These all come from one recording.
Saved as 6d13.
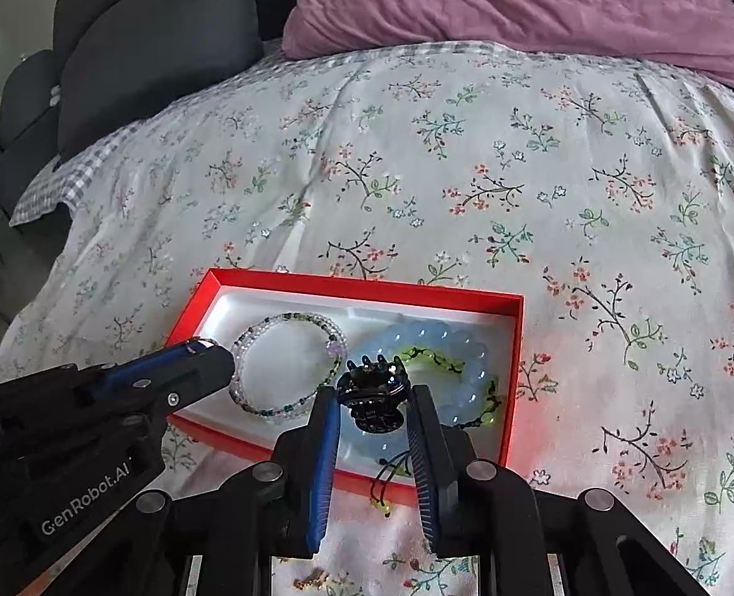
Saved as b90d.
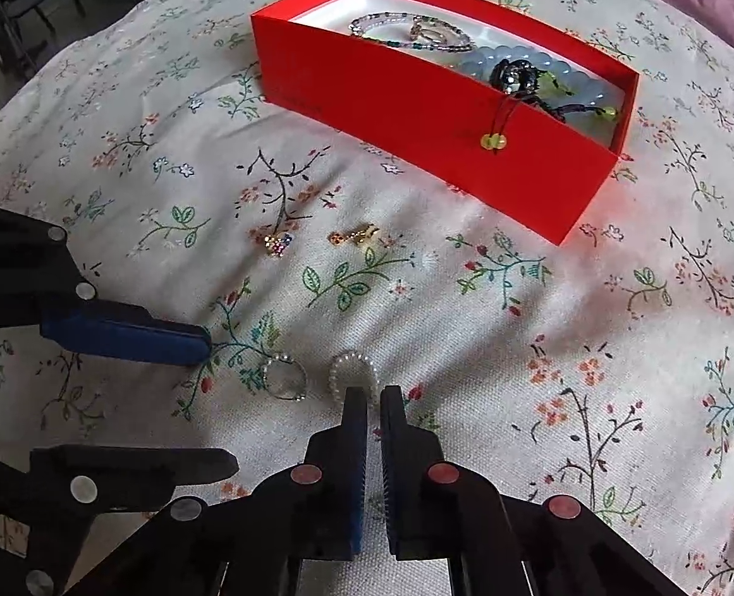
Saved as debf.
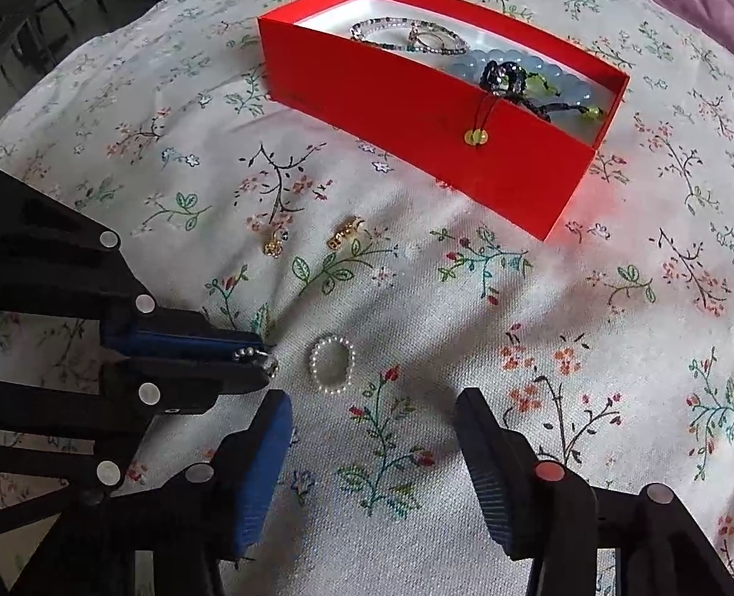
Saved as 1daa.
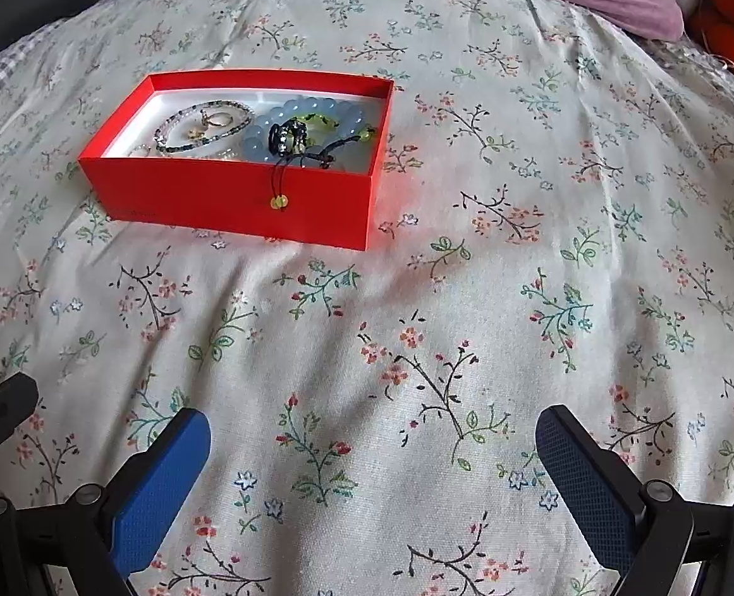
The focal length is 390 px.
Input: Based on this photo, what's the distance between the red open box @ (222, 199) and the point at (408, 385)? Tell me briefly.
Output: About 13 centimeters.
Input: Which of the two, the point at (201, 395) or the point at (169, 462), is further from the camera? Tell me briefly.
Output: The point at (201, 395) is the farther one.
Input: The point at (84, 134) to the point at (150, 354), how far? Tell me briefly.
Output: About 25 centimeters apart.
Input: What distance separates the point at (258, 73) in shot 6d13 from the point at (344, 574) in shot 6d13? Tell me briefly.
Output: Roughly 71 centimeters in a straight line.
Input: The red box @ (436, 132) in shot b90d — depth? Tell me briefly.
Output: Roughly 15 centimeters from the viewpoint.
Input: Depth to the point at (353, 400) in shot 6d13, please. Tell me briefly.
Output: Roughly 12 centimeters from the viewpoint.
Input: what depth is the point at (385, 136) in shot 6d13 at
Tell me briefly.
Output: The depth is 32 centimeters.
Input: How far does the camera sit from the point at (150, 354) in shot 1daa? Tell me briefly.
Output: Looks like 18 centimeters.
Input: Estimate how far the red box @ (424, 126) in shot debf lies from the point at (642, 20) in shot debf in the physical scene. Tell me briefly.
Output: Best guess: 31 centimeters.
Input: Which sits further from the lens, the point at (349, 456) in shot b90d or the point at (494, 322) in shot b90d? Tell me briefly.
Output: The more distant is the point at (494, 322) in shot b90d.
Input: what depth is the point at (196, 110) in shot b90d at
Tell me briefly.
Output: 19 centimeters or so.
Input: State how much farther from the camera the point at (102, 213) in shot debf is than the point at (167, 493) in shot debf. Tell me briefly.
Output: 10 centimeters farther.
